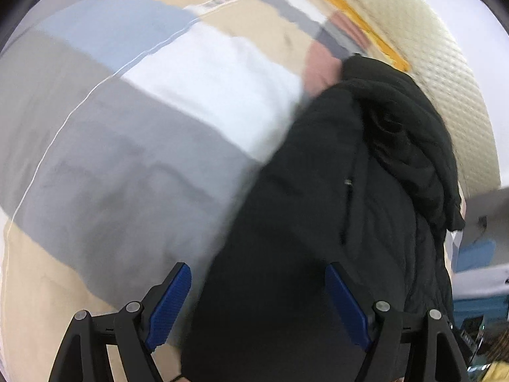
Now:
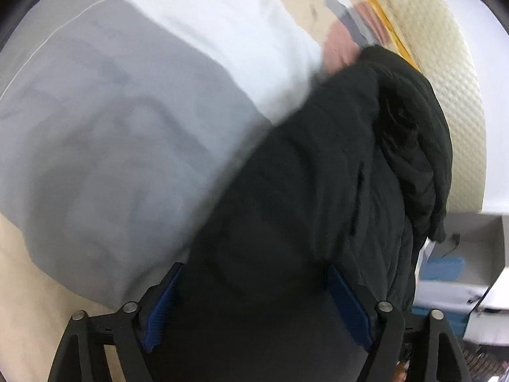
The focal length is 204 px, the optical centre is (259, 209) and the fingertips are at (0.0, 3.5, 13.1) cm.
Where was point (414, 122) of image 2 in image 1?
[401, 123]
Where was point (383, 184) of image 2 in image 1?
[381, 190]
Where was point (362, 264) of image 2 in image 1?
[360, 266]
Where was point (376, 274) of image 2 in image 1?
[378, 274]
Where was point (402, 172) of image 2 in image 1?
[400, 174]
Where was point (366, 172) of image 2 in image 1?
[357, 184]
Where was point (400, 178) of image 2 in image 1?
[401, 180]
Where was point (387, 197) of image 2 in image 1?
[387, 202]
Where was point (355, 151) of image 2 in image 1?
[338, 170]
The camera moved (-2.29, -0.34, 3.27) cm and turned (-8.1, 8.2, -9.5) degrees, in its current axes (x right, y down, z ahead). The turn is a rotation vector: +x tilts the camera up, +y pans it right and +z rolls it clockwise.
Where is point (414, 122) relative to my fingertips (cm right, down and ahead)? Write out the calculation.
In image 1: (401, 123)
Lens distortion: too large to triangulate
Depth by eye: about 19.7 cm
Right of the camera: about 21.1 cm
Down from the camera: about -11.7 cm
Offset = (right, down, depth) - fingertips = (21.1, -11.7, 19.7) - (0.0, 3.5, 13.1) = (21.1, -15.2, 6.6) cm
Between the fingers? no
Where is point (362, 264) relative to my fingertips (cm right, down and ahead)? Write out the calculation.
In image 1: (360, 266)
Lens distortion: significant, but it mostly cancels in the depth
Without the rotation = (360, 266) rotated by (8.1, -8.2, 9.5) degrees = (316, 246)
Shift in x = 316 - 362 = -46 px
Pixels from centre = 316 - 259 = 57 px
Depth = (focal length * move right - pixels from centre * move ahead) / shift = (204 * (-2.29) - 57 * 3.27) / (-46) = (-467.16 - 186.39) / (-46) = -653.55 / (-46) = 14.2 cm
Right of the camera: about 8.1 cm
Down from the camera: about 4.3 cm
Offset = (right, down, depth) - fingertips = (8.1, 4.3, 14.2) - (0.0, 3.5, 13.1) = (8.1, 0.8, 1.1) cm
Between the fingers? no
